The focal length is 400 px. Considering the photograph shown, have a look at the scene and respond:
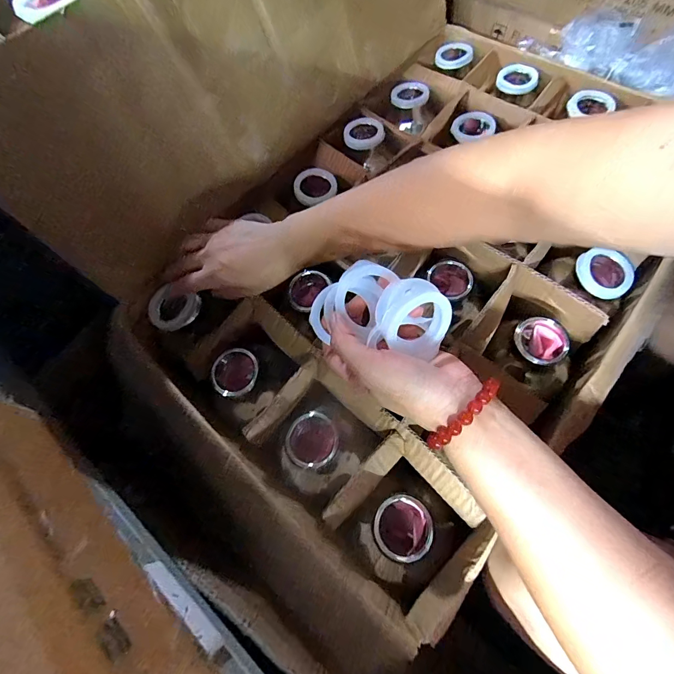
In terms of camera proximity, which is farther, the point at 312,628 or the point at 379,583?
the point at 312,628

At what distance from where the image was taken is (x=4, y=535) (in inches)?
6.23

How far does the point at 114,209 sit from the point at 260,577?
47.1 centimetres

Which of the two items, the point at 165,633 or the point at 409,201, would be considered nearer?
the point at 165,633

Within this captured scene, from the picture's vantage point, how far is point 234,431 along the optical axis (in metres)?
0.453

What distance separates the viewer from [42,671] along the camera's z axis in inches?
5.17

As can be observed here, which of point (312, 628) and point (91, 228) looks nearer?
point (91, 228)

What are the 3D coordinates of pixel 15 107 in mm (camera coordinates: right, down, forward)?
(-282, -205, 354)

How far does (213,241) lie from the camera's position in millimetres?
394

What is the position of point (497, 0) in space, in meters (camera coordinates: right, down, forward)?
(0.276, -0.579, 0.624)

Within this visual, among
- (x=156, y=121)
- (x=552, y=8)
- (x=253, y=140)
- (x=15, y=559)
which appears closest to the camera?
(x=15, y=559)

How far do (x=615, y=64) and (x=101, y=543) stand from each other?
29.79 inches

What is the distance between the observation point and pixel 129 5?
0.352m

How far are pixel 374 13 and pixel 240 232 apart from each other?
1.270 ft

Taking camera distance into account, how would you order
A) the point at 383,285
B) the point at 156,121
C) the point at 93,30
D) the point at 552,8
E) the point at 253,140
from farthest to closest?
the point at 552,8, the point at 253,140, the point at 156,121, the point at 93,30, the point at 383,285

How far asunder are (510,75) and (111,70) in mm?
522

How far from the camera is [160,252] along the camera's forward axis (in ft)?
1.556

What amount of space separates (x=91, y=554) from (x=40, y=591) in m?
0.050

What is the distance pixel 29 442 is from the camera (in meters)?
0.224

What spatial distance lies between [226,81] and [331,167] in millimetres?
166

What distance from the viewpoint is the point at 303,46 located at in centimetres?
47.3

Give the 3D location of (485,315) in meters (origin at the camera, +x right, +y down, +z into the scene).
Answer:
(0.160, -0.025, 0.415)

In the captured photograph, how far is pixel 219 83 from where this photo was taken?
0.431 metres
